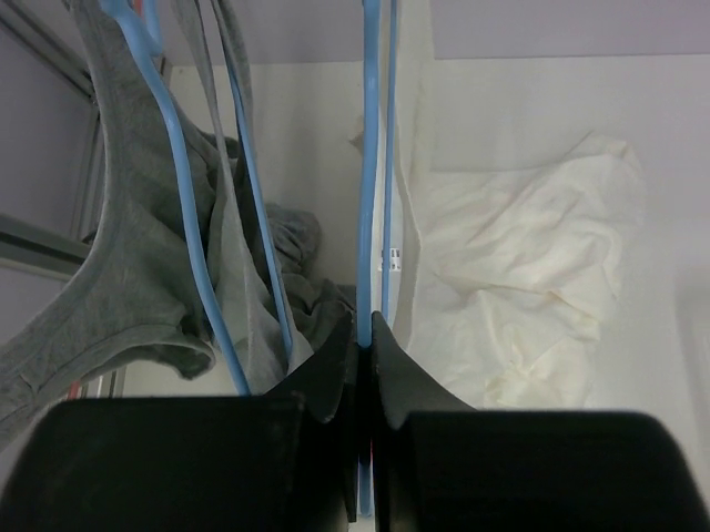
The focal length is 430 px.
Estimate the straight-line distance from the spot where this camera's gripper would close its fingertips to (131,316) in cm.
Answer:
18.8

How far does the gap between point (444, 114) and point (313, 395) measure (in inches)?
21.19

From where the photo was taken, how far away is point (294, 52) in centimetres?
56.9

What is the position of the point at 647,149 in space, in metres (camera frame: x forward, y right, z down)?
(0.528, 0.353, -0.145)

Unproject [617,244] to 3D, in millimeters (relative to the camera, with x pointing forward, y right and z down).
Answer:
(457, 273, -24)

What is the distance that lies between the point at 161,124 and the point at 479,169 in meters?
0.379

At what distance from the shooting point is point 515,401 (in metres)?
0.457

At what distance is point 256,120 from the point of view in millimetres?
574

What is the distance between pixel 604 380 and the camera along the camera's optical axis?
47.4cm

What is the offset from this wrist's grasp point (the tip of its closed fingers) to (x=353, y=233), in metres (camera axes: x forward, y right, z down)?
(0.381, -0.010, -0.060)

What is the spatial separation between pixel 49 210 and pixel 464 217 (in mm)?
533

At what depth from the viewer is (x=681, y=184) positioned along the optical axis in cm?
51.5

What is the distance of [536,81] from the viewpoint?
1.827 feet

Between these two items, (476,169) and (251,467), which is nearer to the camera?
(251,467)

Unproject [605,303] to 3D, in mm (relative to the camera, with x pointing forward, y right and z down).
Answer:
(457, 260, 39)

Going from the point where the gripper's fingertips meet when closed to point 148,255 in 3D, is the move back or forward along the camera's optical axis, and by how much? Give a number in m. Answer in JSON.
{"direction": "forward", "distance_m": 0.136}

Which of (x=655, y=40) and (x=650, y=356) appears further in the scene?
(x=655, y=40)

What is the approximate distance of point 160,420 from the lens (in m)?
0.033

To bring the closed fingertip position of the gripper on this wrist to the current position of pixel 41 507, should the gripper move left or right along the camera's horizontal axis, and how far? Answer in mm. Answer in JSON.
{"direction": "left", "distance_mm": 23}

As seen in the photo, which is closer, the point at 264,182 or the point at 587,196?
the point at 587,196

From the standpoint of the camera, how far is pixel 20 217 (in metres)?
0.515

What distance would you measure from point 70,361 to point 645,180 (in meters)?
0.592

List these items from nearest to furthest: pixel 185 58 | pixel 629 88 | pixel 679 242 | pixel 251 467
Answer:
pixel 251 467 → pixel 679 242 → pixel 629 88 → pixel 185 58

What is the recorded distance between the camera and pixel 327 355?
0.102 meters

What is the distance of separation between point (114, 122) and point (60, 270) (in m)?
0.248

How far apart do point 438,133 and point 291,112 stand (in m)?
0.196

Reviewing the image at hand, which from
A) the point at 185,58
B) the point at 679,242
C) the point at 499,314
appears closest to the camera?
the point at 499,314
